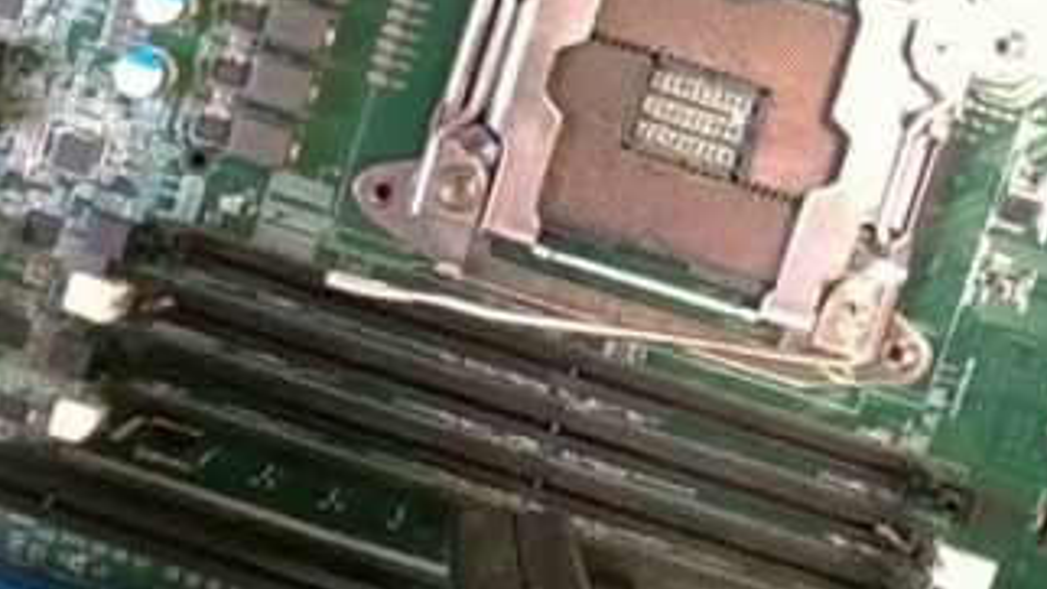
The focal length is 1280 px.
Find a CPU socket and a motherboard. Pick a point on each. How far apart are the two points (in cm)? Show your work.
CPU socket: at (707, 92), depth ≈ 21.9 cm
Motherboard: at (518, 4), depth ≈ 21.7 cm
Difference across the image ≈ 3.6 cm
Depth difference = 21.9 - 21.7 = 0.2 cm
Total distance = √(difference across the image² + depth difference²) = √(3.6² + 0.2²) = 3.6 cm
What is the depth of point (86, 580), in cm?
23.0
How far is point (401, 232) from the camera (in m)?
0.222
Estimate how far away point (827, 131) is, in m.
0.218
